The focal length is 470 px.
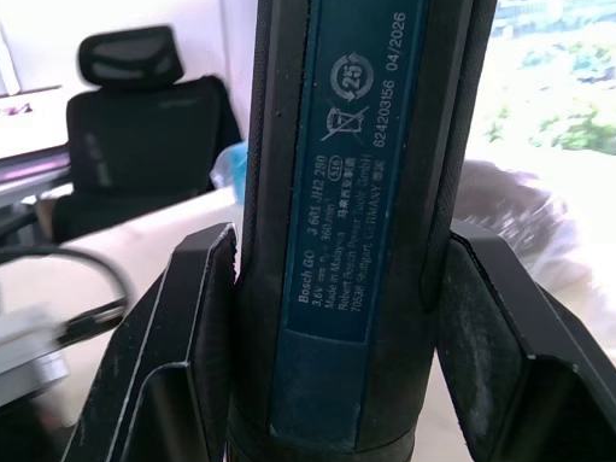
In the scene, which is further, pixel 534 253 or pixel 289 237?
pixel 534 253

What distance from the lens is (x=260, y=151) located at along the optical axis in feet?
0.239

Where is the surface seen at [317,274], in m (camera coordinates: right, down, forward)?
(0.001, 0.007, 0.073)

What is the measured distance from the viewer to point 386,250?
0.072 m

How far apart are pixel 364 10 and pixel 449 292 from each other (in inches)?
1.80

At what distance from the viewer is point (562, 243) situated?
288 mm

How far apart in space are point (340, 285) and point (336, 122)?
0.081ft

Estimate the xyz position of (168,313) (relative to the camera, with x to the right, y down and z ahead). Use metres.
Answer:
(-0.020, 0.012, 0.066)

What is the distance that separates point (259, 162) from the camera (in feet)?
0.240

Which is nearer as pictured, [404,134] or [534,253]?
[404,134]

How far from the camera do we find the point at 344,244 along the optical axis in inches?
2.81

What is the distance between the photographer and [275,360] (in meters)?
0.080

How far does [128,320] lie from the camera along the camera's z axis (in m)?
0.066

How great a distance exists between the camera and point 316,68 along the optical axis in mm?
66

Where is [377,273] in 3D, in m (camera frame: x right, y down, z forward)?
(0.011, 0.006, 0.073)

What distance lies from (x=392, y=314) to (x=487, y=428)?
0.067 ft

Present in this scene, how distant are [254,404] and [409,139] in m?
0.053

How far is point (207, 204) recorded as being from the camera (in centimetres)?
67.6

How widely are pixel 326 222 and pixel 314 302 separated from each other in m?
0.013
